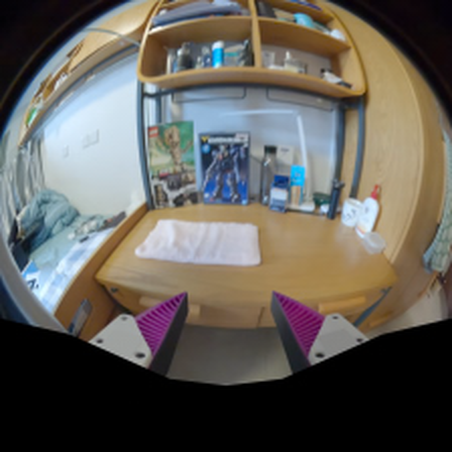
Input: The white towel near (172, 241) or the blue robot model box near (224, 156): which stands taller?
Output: It's the blue robot model box.
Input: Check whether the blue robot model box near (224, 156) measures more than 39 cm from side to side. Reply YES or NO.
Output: NO
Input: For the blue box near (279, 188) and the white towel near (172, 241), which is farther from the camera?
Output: The more distant is the blue box.
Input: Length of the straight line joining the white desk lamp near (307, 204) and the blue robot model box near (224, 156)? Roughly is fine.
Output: The distance is about 40 cm.
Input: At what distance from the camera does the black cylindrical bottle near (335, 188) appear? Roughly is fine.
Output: I'd estimate 57 cm.
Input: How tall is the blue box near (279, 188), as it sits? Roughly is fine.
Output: Its top is 14 cm up.
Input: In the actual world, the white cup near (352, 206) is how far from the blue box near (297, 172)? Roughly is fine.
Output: roughly 26 cm
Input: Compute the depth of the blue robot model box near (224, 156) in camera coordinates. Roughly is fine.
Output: 64 cm or so.
